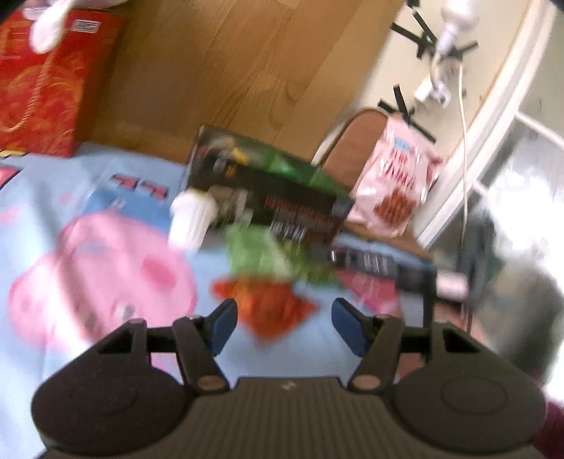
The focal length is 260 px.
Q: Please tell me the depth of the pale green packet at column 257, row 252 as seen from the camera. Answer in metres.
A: 0.236
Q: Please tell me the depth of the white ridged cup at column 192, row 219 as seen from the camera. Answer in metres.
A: 0.221
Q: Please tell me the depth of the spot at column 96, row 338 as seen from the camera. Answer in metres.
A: 0.121
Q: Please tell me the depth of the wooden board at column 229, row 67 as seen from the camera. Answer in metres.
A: 0.330
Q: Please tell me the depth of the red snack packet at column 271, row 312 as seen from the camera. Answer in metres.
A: 0.211
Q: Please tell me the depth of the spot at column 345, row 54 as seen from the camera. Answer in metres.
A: 0.355
